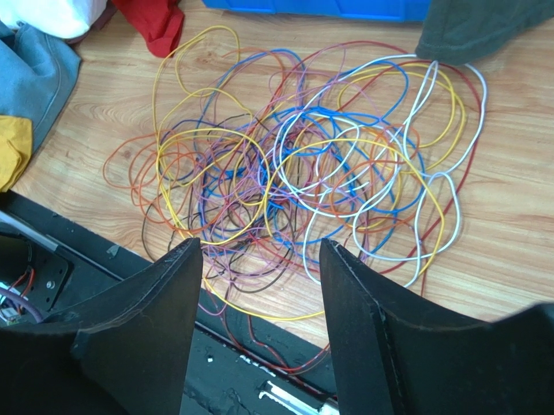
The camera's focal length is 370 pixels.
> I want to know how far the surface at (179, 350) is from the camera.
11.1 centimeters
> What distance is the surface at (223, 117) from the camera at?
45.5 centimeters
> What distance is the surface at (100, 127) from the camera at?
54.7 centimeters
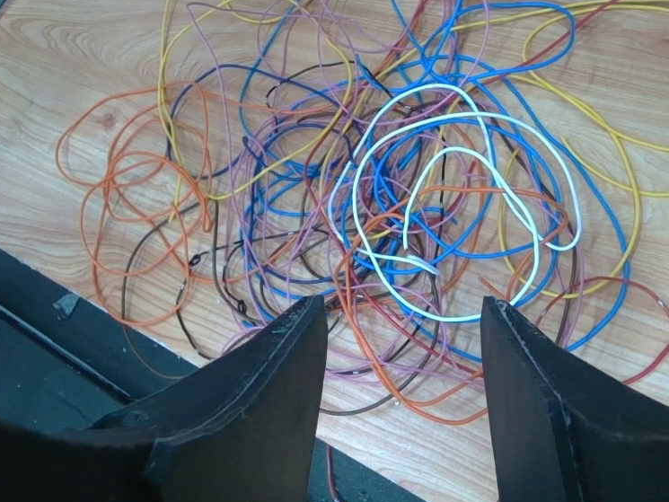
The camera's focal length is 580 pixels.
> I want to know how far the surface at (330, 306) is from the camera.
31.4 centimeters
> What distance is the surface at (303, 460) from the camera at?
12.0 centimeters
> What distance is the surface at (497, 424) from the camera at?
11.8 centimeters
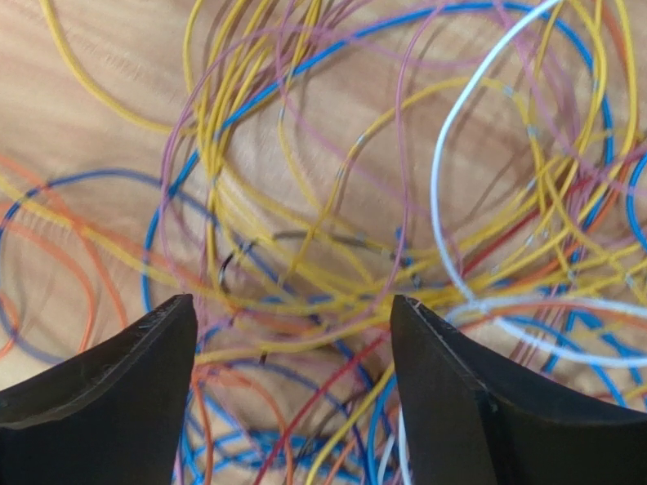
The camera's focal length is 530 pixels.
> I want to know how far the surface at (52, 451) is from the camera.
6.0 centimeters
> What distance is the surface at (173, 9) from the camera at?
17.5 centimeters
> What distance is the surface at (398, 72) from the camera at?
17.1 centimeters
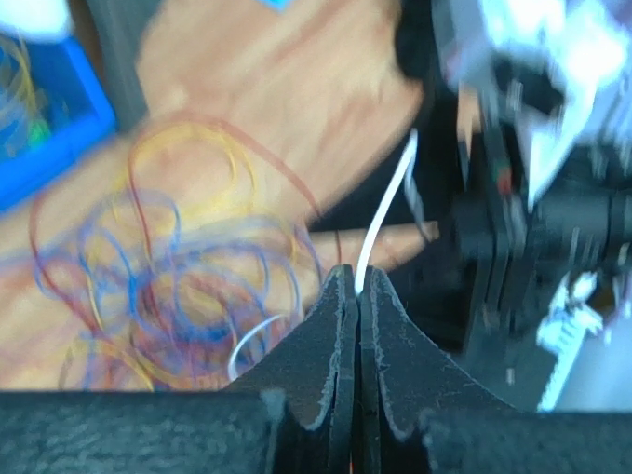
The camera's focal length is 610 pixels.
> I want to know how far the surface at (302, 39) is from the camera.
64.2 centimeters
> What distance is the surface at (130, 136) from the camera at?
55.4 centimeters
> What distance is the surface at (517, 303) from the camera at?
25.2 centimeters
